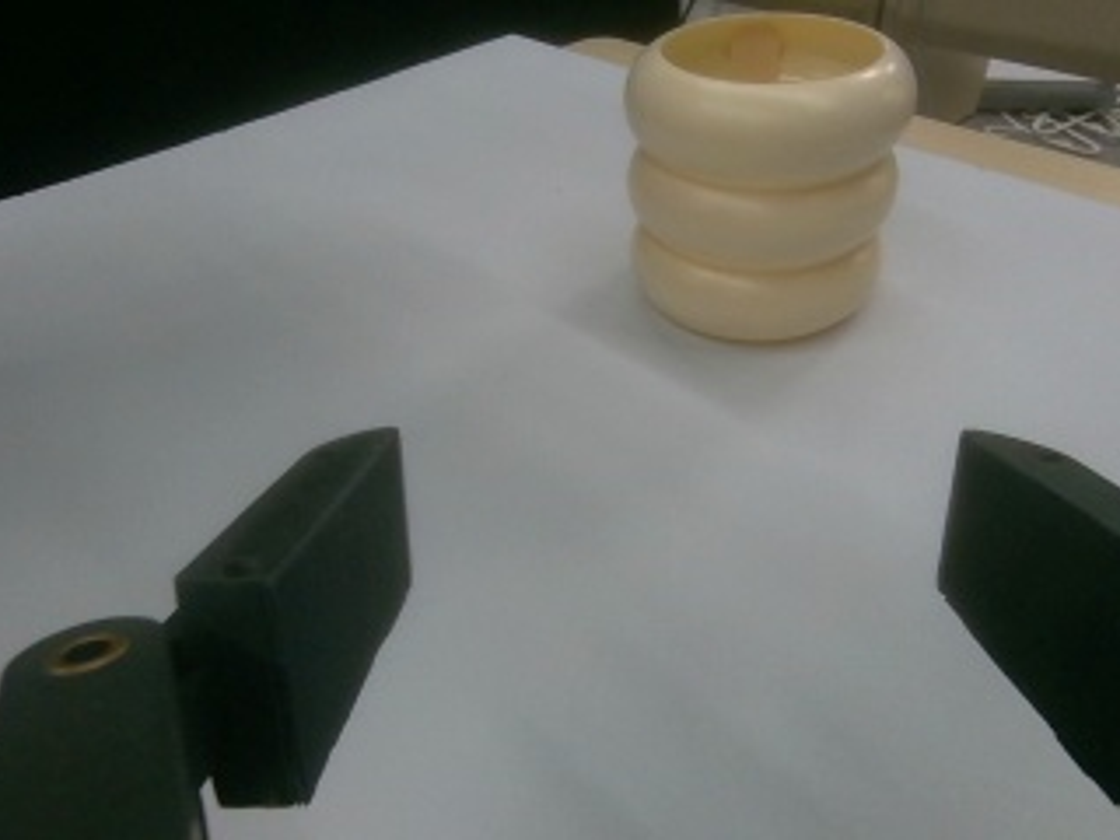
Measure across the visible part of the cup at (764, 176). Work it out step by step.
Real size ≈ 9.7 cm
Edges: (628, 176), (897, 176)
Apparent size = 897 − 628 = 269 px
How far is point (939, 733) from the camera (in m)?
0.186
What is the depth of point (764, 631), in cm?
20.9
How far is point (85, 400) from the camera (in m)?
0.296
